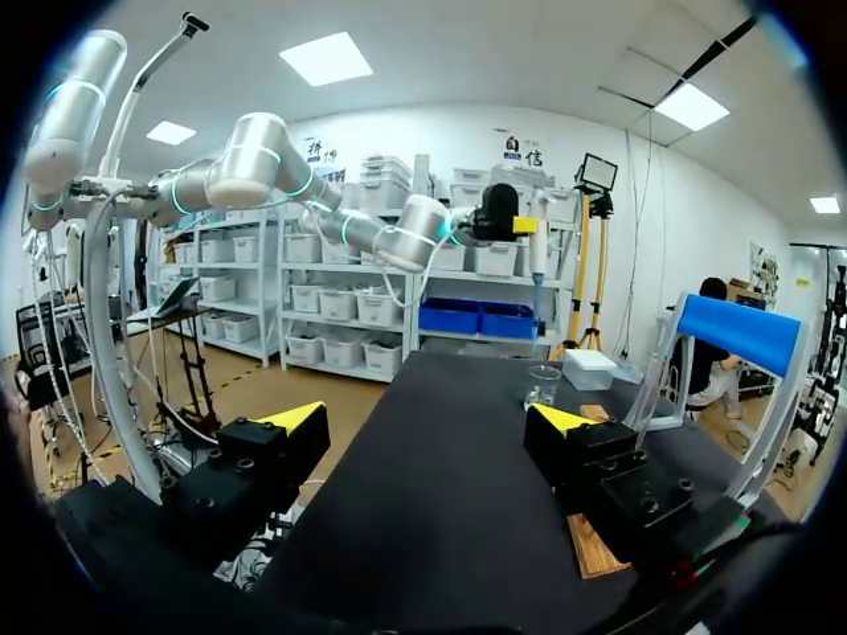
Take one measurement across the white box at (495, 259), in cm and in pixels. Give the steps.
Real span ≈ 27.6 cm
Opposite edges: (474, 259), (515, 259)
Apparent span = 515 - 474 = 41 px
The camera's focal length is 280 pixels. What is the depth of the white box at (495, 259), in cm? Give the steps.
Distance = focal length · real span / apparent span = 280 · 27.6 / 41 = 188.5 cm
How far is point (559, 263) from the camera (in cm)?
216.7
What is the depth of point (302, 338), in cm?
233.7
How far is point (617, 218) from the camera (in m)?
2.121
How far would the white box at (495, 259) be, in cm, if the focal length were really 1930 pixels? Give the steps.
Distance = focal length · real span / apparent span = 1930 · 27.6 / 41 = 1299.2 cm
